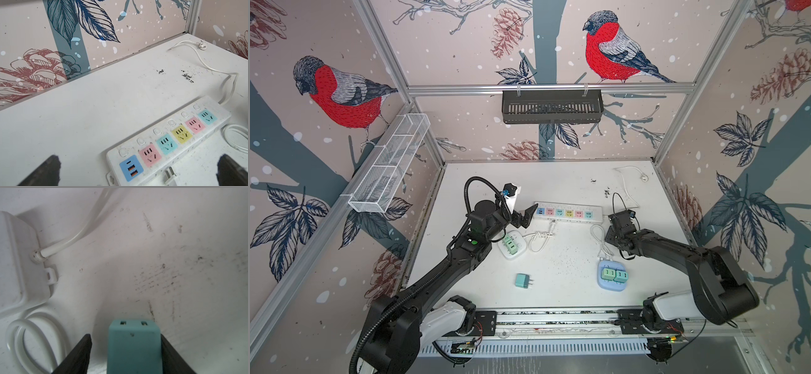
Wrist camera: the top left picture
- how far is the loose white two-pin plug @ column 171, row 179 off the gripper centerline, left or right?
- 63 millimeters right.
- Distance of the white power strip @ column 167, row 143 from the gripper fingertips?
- 259 millimeters.
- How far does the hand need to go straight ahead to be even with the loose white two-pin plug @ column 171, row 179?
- 112 millimeters.
